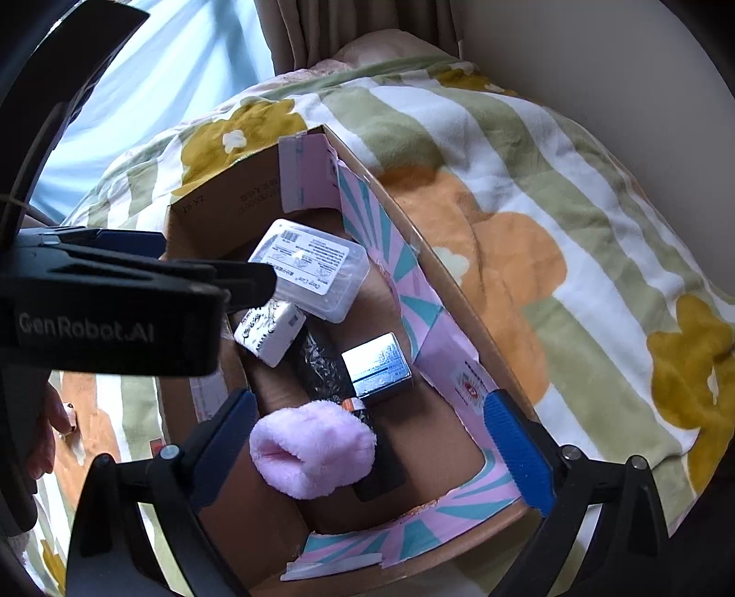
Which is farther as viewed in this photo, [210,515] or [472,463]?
[472,463]

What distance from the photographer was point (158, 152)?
15.66 inches

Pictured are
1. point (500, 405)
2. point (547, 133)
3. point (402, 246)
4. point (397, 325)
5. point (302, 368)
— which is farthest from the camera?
point (547, 133)

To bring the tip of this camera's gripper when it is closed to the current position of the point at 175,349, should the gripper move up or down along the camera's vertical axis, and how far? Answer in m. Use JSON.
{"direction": "up", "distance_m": 0.027}

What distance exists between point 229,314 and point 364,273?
14.5 centimetres

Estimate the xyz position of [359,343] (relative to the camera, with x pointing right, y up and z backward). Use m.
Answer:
(-0.007, -0.025, -0.224)

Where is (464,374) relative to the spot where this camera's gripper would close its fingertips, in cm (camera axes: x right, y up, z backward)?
(4.9, 0.4, -0.9)

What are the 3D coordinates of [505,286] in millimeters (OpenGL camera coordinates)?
(123, 23, -232)

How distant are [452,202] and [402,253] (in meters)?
0.147

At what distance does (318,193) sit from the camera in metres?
0.270

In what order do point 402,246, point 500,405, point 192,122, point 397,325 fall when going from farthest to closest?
point 192,122 > point 397,325 > point 402,246 > point 500,405

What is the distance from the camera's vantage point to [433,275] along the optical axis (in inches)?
5.38

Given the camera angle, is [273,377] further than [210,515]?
Yes

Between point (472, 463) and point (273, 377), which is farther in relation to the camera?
point (273, 377)

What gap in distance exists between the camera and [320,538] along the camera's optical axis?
0.462 feet

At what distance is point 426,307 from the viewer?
6.01 inches

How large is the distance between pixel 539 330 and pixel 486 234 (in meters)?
0.110

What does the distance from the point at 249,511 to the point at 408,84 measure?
665 mm

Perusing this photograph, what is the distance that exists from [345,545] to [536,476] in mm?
121

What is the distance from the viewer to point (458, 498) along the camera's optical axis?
5.25 inches

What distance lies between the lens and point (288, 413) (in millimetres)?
146

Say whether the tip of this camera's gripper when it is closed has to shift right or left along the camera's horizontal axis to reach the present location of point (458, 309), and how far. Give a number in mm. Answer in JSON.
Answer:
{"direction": "right", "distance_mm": 41}

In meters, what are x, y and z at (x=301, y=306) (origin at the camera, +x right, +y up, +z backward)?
(-0.050, 0.004, -0.206)

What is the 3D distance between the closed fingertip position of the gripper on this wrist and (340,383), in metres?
0.065

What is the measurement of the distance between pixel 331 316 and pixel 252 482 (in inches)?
4.99

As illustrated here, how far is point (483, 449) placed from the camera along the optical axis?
16.5 cm

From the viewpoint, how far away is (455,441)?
17.8 cm
